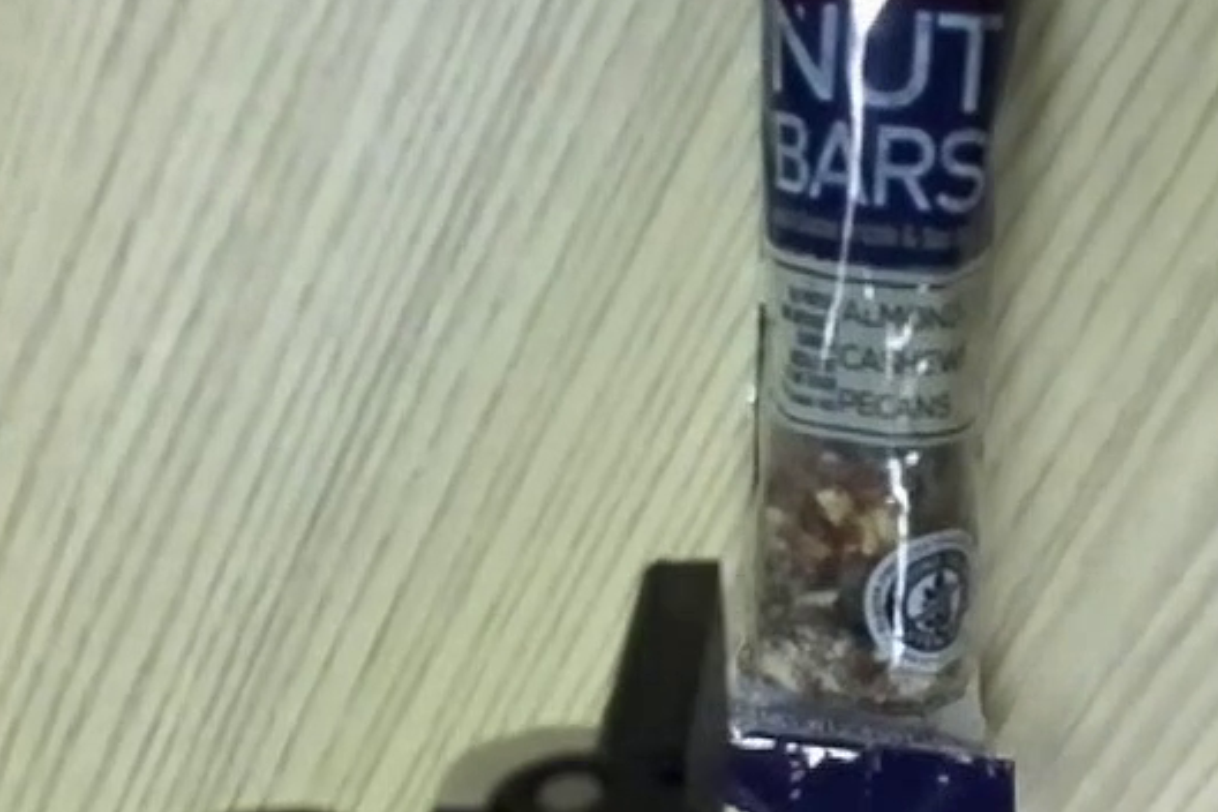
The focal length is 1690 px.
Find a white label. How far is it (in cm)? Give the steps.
Position in the image: (873, 381)
Opposite edges: (770, 344), (970, 361)
Span in pixels = √((970 − 770)² + (361 − 344)²) = 201 px
True span ≈ 2.7 cm
Distance from the camera = focal length × true span ÷ span in pixels = 1690 × 2.7 ÷ 201 = 22.7 cm
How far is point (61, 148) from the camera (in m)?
0.257
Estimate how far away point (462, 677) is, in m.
0.273
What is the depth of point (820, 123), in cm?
21.5
